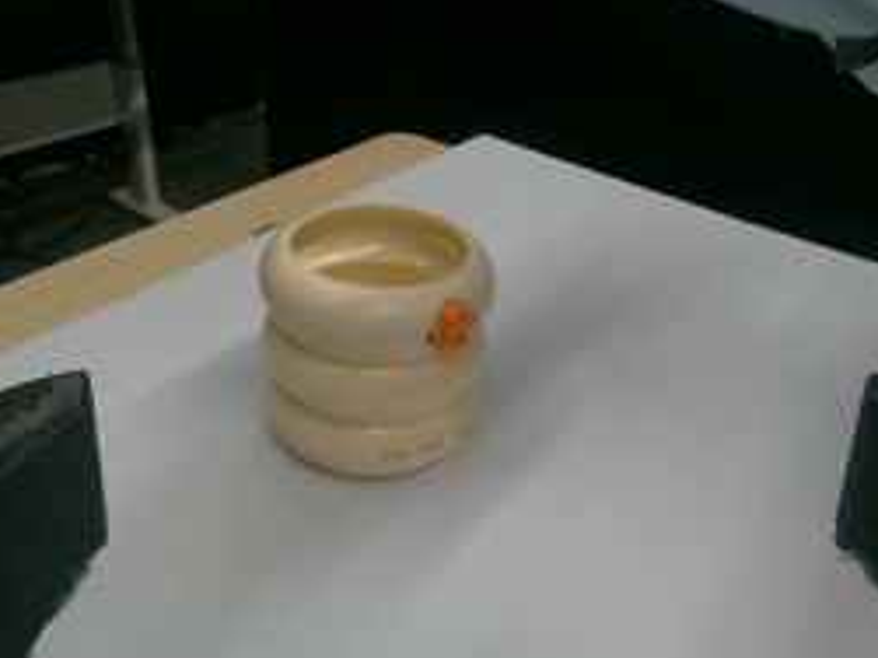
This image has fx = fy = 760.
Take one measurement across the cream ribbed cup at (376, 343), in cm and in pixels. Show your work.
Real span ≈ 12.5 cm
Edge pixels: (376, 208), (376, 474)
Span in the image = 474 − 208 = 266 px
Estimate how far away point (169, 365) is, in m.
0.411
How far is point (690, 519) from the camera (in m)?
0.344
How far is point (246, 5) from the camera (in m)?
2.258
